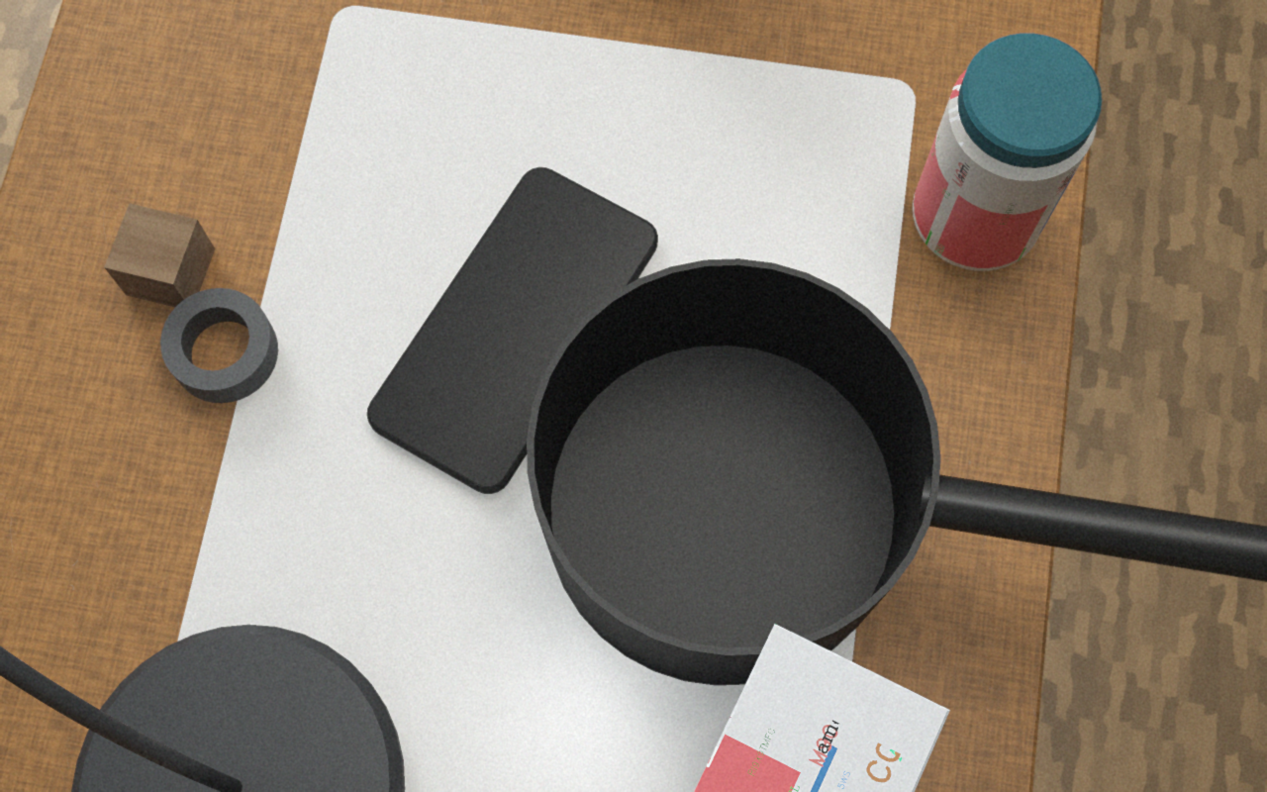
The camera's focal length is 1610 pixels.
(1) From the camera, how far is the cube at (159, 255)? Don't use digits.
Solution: seventy-six centimetres
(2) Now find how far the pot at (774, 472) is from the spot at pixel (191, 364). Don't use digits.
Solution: twenty-eight centimetres
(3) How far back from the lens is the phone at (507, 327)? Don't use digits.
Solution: seventy-seven centimetres
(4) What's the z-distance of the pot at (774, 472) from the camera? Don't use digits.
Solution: seventy-five centimetres
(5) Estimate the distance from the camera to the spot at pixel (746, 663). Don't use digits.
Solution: sixty-six centimetres
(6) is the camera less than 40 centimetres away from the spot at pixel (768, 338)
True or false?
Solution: false
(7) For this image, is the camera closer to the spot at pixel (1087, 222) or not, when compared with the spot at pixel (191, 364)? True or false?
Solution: false
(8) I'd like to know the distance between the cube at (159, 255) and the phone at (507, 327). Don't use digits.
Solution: seventeen centimetres
